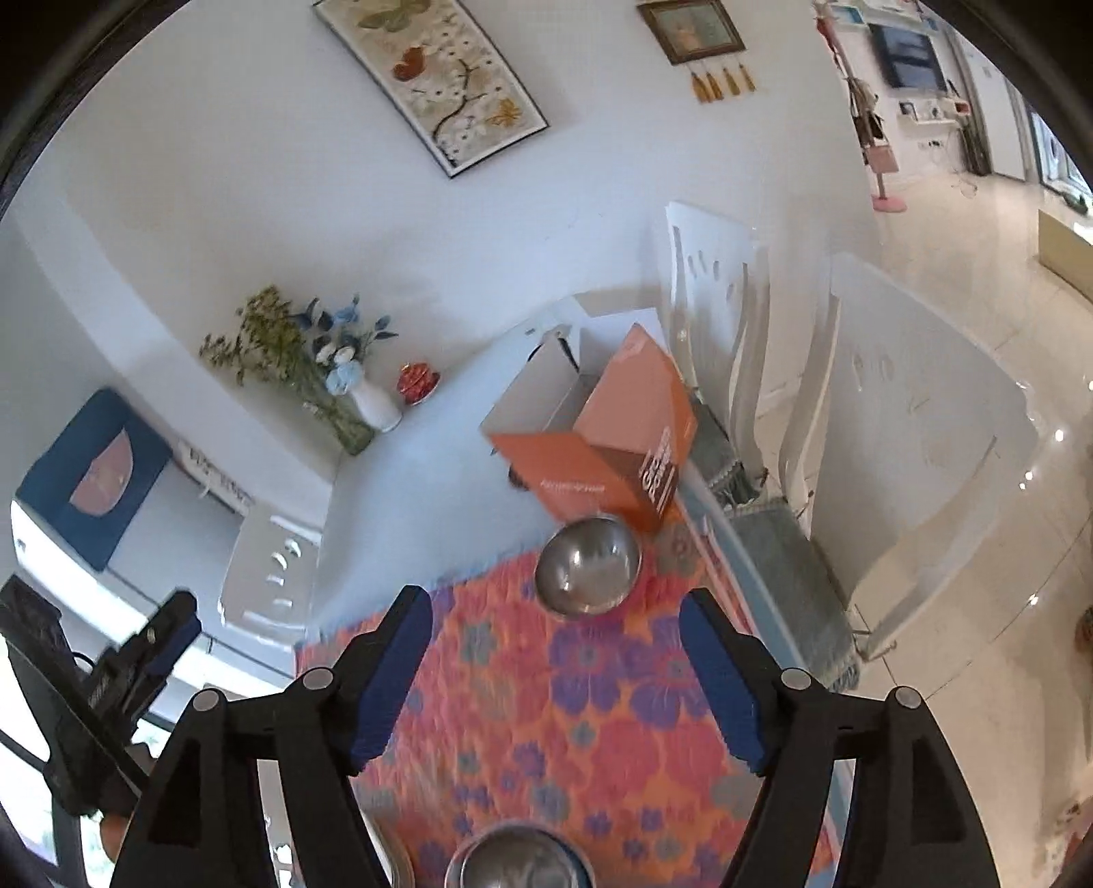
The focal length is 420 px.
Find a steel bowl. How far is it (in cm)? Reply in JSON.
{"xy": [586, 572], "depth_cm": 41.6}
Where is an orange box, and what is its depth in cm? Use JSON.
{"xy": [593, 436], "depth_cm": 36.1}
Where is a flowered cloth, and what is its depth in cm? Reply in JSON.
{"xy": [582, 729], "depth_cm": 33.4}
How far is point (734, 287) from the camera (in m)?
0.56
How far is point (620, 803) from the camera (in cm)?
27.3
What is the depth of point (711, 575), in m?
0.37
